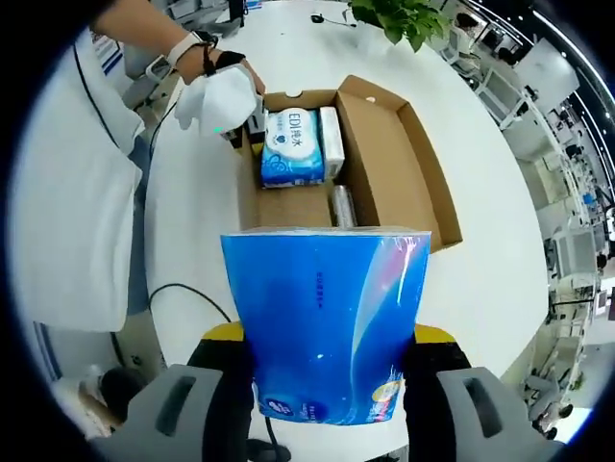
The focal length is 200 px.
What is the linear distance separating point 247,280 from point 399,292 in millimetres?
63

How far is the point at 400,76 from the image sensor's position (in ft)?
1.558

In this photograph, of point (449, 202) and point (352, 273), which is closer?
point (352, 273)

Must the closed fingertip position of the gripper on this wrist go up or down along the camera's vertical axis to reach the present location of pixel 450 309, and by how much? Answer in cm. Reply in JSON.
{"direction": "down", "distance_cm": 9.5}

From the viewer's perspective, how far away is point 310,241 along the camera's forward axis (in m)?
0.078

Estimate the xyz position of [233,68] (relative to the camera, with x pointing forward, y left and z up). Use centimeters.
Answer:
(15.1, 9.5, 17.9)

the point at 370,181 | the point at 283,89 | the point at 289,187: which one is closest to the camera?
the point at 370,181

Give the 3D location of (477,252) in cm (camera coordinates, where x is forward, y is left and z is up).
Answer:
(35.9, -35.7, -4.4)

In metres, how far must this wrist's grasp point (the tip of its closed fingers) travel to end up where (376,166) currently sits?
0.215

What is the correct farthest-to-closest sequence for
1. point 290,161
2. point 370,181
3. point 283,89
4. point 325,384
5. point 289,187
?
point 283,89 > point 289,187 > point 290,161 > point 370,181 > point 325,384

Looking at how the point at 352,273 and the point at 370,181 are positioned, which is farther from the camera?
the point at 370,181

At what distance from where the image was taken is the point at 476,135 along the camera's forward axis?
1.531 feet

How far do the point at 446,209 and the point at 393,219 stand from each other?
12.4 cm

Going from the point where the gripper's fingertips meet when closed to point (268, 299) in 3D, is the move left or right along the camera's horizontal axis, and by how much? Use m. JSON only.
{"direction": "left", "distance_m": 0.033}

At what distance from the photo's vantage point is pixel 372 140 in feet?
0.925

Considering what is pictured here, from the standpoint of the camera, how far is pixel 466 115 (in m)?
0.487

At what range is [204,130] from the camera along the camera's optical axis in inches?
6.80

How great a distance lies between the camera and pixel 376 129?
29.8 cm

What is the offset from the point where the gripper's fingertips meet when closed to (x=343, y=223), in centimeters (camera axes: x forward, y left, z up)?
(17.0, -2.3, 6.9)

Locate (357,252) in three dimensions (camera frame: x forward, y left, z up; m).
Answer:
(0.076, -0.014, -0.007)

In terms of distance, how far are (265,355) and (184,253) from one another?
29.0cm

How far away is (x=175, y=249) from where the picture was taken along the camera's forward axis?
0.282 meters

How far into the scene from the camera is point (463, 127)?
0.461 metres

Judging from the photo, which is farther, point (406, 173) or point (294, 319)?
point (406, 173)

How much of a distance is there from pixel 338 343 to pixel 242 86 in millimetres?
249

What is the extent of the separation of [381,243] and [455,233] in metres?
0.285

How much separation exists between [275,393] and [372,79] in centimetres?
66.0
